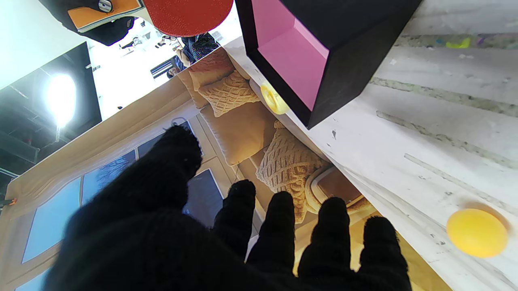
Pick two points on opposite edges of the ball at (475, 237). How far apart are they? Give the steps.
Real size ~ 4.1 cm
Edges: (471, 255), (483, 210)
Apparent size = sqrt((483 - 471)**2 + (255 - 210)**2) = 47 px
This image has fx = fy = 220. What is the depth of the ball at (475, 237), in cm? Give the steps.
Depth = focal length * real size / apparent size = 220 * 4.1 / 47 = 19.2 cm
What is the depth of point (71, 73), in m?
3.83
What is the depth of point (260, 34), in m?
0.25
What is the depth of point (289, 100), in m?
0.25
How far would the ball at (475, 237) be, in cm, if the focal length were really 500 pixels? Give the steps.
Depth = focal length * real size / apparent size = 500 * 4.1 / 47 = 43.6 cm
